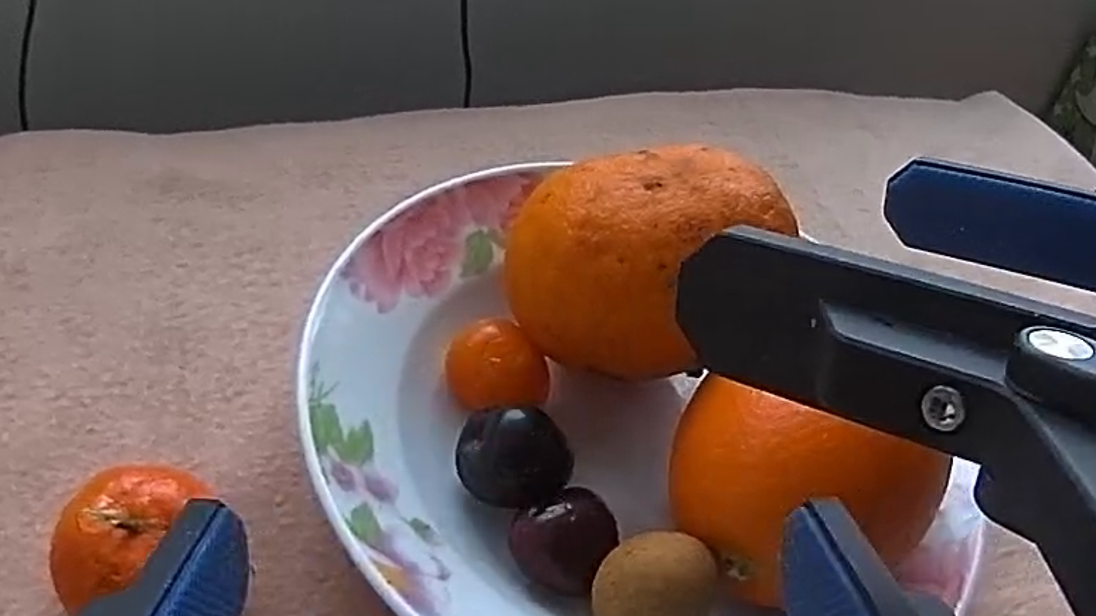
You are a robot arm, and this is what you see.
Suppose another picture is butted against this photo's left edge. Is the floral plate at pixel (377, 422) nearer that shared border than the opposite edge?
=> yes
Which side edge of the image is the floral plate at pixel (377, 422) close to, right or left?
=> left
